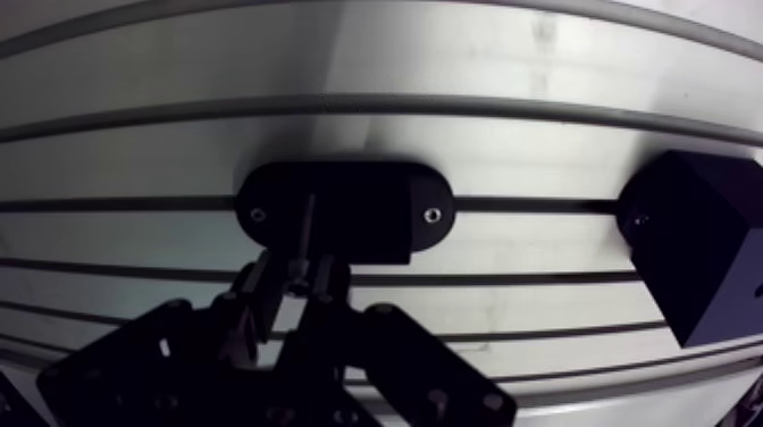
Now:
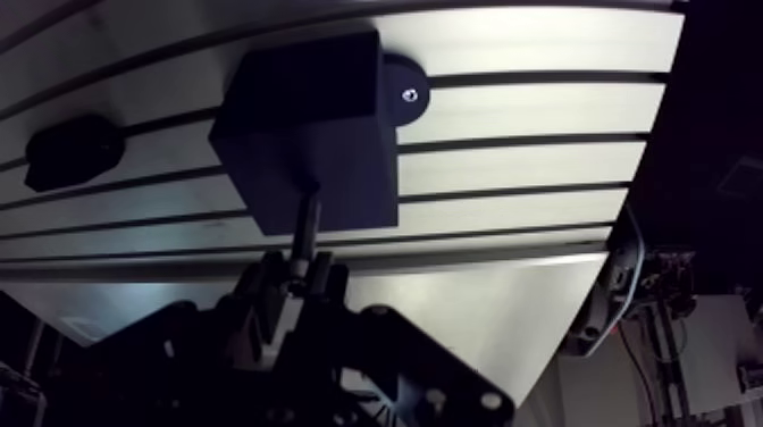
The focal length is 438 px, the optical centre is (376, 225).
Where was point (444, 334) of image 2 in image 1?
out of view
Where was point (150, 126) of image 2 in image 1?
[498, 205]
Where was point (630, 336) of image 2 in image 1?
out of view
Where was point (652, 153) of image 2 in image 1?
hidden
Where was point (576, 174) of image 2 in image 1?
out of view
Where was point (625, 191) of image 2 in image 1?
out of view
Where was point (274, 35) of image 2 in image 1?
[698, 140]
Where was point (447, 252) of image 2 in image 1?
[663, 377]
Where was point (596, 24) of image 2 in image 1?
out of view
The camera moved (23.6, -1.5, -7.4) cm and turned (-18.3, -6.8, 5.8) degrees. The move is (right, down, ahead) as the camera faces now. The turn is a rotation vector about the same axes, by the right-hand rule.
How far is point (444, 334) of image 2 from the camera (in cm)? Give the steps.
Same point in image 1: out of view, so can't triangulate
Estimated depth ≈ 48.8 cm
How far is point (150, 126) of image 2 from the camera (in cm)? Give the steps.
Same point in image 1: (498, 205)
Lens distortion: too large to triangulate
Estimated depth ≈ 26.5 cm
